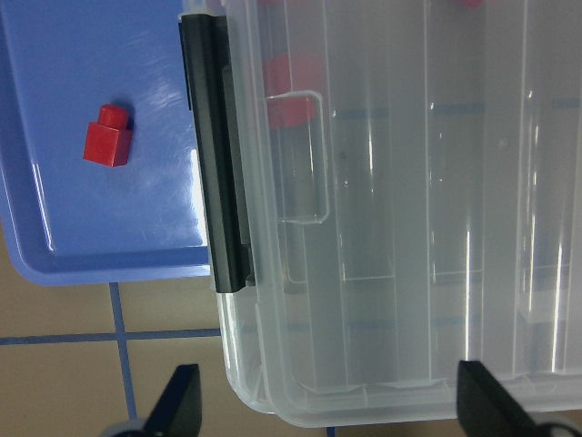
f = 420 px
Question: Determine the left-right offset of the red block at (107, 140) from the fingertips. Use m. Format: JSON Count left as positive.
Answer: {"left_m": 0.195}

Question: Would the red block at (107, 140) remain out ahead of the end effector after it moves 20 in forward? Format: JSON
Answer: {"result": false}

